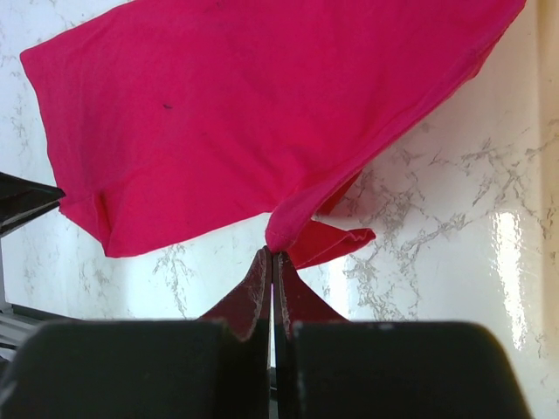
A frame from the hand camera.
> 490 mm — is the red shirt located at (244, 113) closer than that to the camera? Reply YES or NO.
YES
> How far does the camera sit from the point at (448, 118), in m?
I'd estimate 0.278 m.
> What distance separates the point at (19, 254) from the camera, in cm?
64.7 cm from the camera.
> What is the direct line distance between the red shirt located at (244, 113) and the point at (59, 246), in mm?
It's about 428 mm.
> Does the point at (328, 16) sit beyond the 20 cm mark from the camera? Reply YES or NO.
YES
